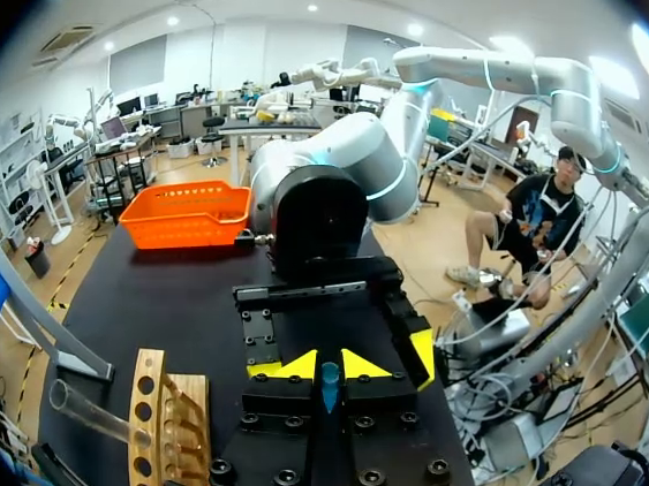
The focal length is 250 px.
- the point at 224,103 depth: 319 centimetres
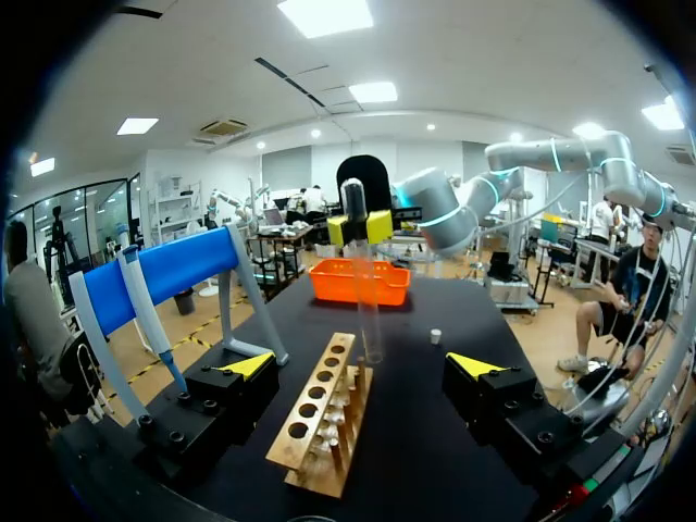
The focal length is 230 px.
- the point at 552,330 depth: 161 centimetres
